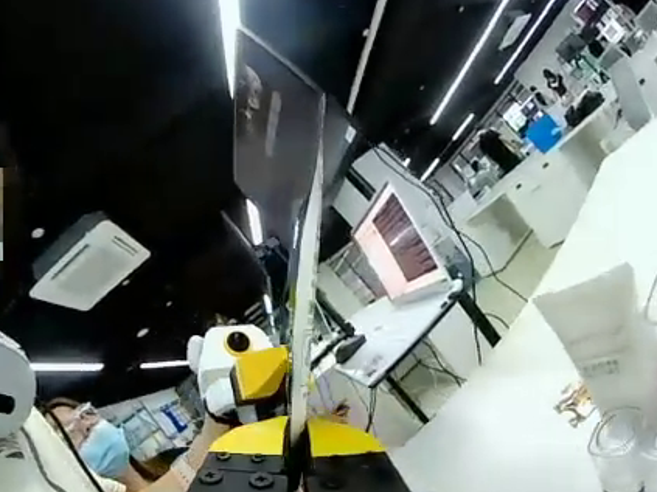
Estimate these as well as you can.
Compute the depth of the surface at <504, 97> in camera coordinates. Roughly is fine.
Roughly 4.9 meters
Relative to the white table at pixel <538, 429>, how far back does the surface at <375, 269> sit? Roughly is fine.
Roughly 0.6 meters
For this image, is the camera closer to the surface at <451, 27> or not, when compared with the surface at <207, 142>?
No
which one closer to camera, the surface at <123, 280> or the surface at <358, 450>?
The surface at <358, 450>
Along the viewing direction, how far away is the surface at <471, 216>? Roughly is fine.
Roughly 3.3 meters
